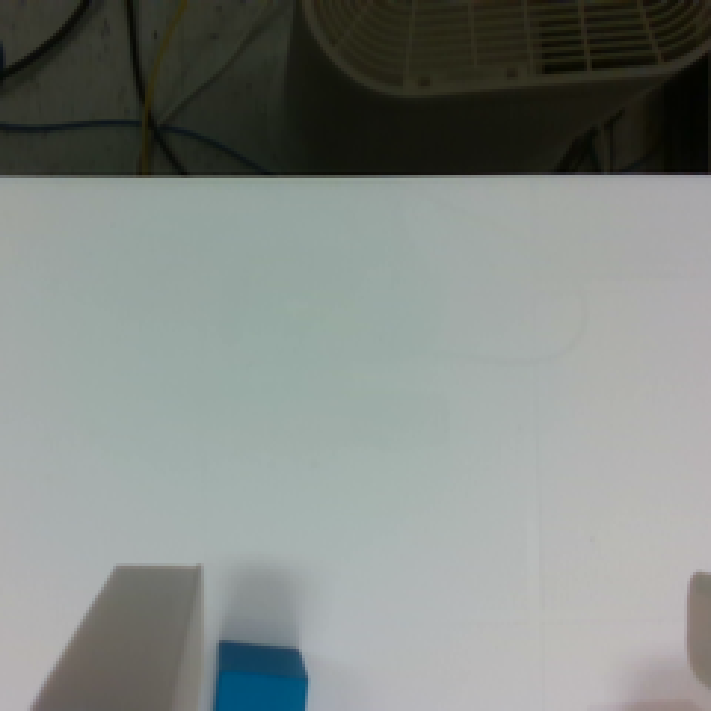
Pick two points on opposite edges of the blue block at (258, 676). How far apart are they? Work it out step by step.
Physical span ≈ 2.8 cm
Opposite edges: (220, 676), (306, 676)
Span in pixels = 306 − 220 = 86 px
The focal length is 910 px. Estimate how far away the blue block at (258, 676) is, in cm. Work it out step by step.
Distance = focal length × physical span ÷ span in pixels = 910 × 2.8 ÷ 86 = 29.6 cm
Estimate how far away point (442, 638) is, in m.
0.319
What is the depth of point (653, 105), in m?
1.310
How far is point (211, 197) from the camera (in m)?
0.316
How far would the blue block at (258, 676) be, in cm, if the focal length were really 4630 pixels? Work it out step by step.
Distance = focal length × physical span ÷ span in pixels = 4630 × 2.8 ÷ 86 = 150.7 cm
